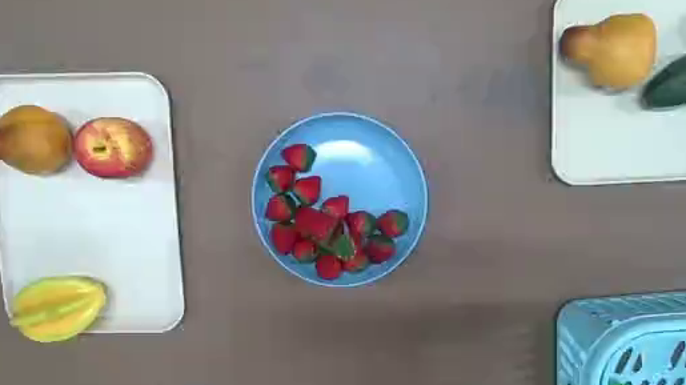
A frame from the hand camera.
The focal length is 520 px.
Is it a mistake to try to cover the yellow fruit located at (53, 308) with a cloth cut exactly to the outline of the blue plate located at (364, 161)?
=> no
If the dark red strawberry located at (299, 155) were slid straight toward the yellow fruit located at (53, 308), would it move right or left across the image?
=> left
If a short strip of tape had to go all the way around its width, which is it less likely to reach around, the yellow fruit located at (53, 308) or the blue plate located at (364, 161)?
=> the blue plate
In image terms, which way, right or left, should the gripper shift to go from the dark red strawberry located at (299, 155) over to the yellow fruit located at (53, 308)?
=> left
